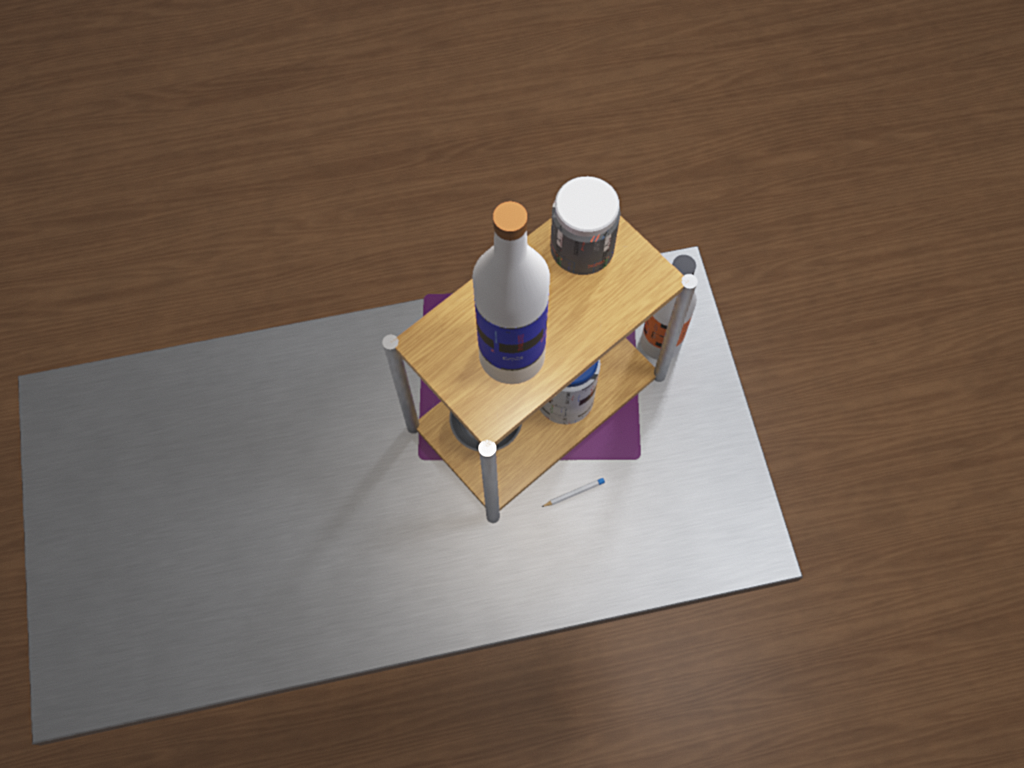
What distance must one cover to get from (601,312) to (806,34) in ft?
6.407

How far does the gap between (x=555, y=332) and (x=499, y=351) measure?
0.125 meters

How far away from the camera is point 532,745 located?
217.1 centimetres

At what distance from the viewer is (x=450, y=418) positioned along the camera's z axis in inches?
57.07

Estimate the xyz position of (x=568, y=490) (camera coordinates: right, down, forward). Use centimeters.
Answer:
(7.8, 14.6, 145.4)

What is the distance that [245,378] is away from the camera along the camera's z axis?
4.985ft

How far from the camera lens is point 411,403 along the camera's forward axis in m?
1.388

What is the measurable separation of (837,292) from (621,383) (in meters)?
1.251

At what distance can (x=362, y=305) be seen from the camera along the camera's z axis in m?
2.551

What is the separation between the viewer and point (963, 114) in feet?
9.017

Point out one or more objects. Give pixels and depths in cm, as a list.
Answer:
- jar (584, 225): 115.8 cm
- bottle (511, 300): 101.7 cm

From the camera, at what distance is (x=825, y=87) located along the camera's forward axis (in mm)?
2783

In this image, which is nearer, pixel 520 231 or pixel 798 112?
pixel 520 231

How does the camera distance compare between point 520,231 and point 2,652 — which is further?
point 2,652

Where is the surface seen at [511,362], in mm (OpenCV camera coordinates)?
(-1, -23, 1141)

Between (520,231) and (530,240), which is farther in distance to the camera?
(530,240)

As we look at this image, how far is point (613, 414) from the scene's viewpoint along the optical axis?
1495mm

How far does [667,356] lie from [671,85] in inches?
61.60
